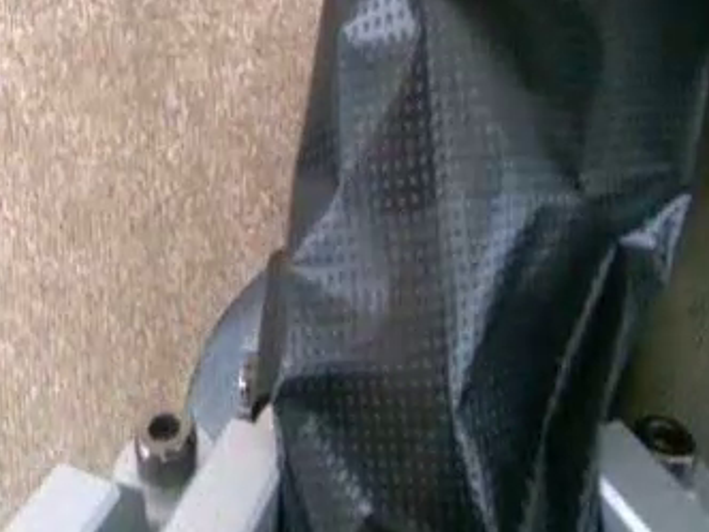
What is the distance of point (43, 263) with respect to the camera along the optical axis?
0.33m

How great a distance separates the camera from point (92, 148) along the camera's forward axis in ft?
1.11

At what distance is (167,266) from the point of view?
1.102 feet

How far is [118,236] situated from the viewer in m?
0.34

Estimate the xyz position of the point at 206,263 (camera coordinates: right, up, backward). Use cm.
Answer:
(-7.4, 0.1, -33.8)

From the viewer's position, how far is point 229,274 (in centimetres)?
33.8

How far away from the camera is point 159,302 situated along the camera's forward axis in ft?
1.10

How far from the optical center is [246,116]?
345 mm

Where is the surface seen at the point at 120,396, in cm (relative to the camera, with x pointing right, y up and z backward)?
(-11.4, -4.7, -32.9)

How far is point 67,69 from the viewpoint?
1.113 feet

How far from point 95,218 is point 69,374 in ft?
0.19

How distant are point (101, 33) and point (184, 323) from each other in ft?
0.39
